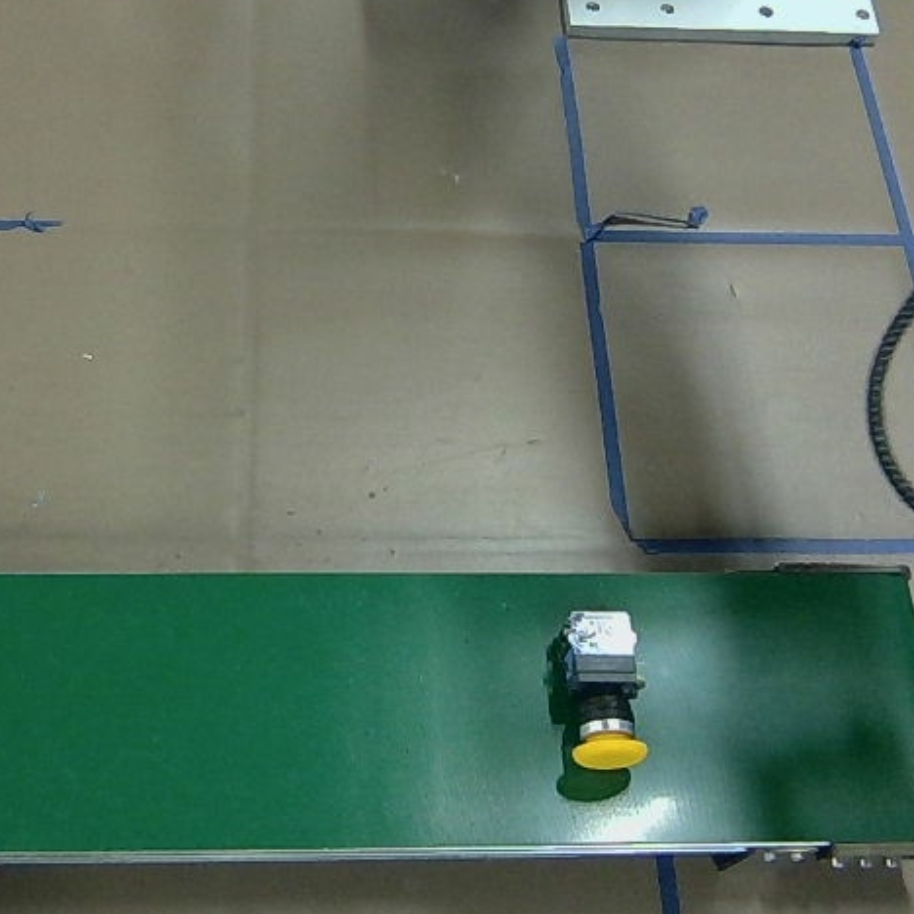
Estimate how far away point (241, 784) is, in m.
0.717
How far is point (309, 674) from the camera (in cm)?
74.8
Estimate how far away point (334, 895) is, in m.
0.752
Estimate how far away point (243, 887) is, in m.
0.754
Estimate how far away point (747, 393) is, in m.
0.929
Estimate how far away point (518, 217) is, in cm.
99.1
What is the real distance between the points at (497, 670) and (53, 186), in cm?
47.9
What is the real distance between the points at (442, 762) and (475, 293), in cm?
34.7
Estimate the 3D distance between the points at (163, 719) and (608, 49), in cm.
63.3
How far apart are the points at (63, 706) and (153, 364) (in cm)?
25.6
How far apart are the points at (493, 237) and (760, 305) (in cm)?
19.5
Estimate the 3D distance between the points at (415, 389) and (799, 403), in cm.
26.3
